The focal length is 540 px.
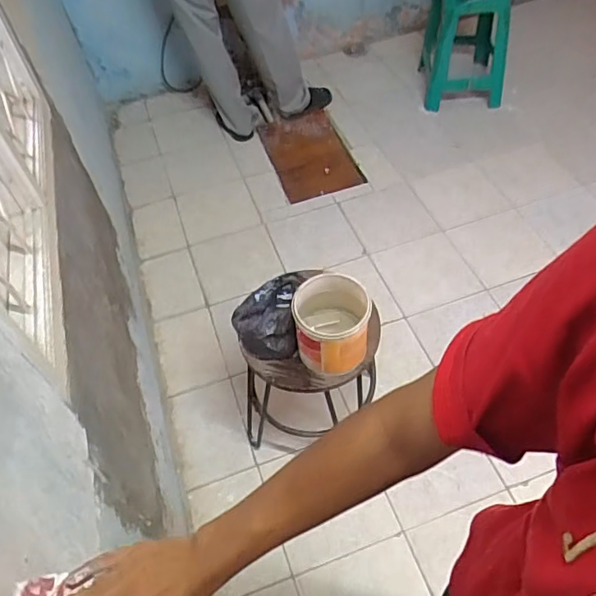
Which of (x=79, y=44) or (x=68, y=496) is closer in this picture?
(x=68, y=496)

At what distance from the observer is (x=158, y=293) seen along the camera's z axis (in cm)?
187.3

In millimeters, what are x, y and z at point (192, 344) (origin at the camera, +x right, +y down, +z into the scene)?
(-353, 155, 1794)

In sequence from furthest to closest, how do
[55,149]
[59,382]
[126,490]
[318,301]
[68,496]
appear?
[55,149] → [318,301] → [126,490] → [59,382] → [68,496]

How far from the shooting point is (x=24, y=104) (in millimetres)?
1291

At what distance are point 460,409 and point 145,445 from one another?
1.006 metres

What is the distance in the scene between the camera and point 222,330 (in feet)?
6.050

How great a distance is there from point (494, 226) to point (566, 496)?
1848 millimetres

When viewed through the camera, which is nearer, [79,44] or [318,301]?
[318,301]

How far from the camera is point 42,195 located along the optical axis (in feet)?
3.482

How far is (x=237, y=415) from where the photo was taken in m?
1.531

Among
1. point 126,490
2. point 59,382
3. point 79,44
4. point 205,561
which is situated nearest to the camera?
point 205,561

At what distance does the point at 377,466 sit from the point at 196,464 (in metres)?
1.155

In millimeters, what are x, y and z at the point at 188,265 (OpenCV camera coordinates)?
(-401, -119, 1962)

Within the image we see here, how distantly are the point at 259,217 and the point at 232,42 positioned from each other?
2.962ft

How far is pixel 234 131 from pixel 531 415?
2.319 m

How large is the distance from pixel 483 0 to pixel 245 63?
108.8cm

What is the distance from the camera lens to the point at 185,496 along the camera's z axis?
1455mm

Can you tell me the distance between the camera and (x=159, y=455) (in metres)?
1.343

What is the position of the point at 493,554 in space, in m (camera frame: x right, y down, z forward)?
(0.202, 0.264, 0.552)

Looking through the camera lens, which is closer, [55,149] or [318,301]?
[318,301]

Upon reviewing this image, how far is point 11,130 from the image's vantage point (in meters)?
1.136

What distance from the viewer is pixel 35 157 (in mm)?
1176
